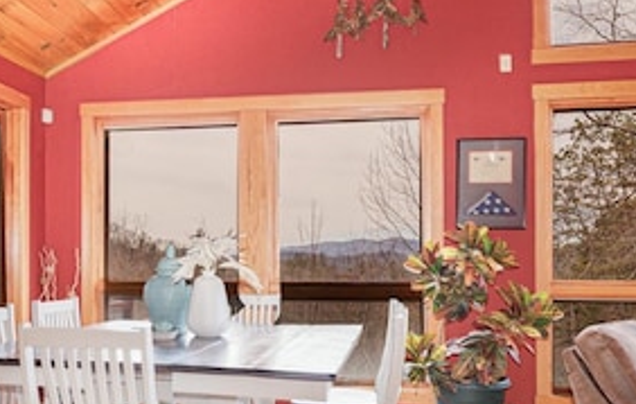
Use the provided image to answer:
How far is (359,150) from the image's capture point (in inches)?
216

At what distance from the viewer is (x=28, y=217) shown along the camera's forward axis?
206 inches

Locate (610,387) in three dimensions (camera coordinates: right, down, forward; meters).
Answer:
(1.18, 0.76, 3.32)

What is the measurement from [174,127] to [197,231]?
0.77 metres

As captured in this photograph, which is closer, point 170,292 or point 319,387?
point 319,387

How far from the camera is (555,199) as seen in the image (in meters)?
5.28

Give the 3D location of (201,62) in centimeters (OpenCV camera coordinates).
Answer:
(-82, -96, 542)

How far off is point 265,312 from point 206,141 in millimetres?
1718

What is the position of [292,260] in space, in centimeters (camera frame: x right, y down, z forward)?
(-19, 41, 544)

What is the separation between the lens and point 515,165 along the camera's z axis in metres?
5.19

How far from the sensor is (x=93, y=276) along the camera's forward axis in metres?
5.46

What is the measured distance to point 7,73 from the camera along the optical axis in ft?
16.6

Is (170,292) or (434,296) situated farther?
(434,296)

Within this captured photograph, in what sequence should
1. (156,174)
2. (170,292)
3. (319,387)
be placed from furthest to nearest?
(156,174) → (170,292) → (319,387)

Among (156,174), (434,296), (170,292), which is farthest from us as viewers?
(156,174)

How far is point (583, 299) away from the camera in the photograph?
203 inches

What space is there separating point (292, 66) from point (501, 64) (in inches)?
53.1

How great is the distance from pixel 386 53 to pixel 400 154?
68cm

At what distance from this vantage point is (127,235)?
5.59 metres

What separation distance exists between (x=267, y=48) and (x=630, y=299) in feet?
9.31

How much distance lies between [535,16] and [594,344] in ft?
8.47

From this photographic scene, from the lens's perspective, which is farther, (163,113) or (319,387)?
(163,113)

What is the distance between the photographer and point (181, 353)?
2750 millimetres
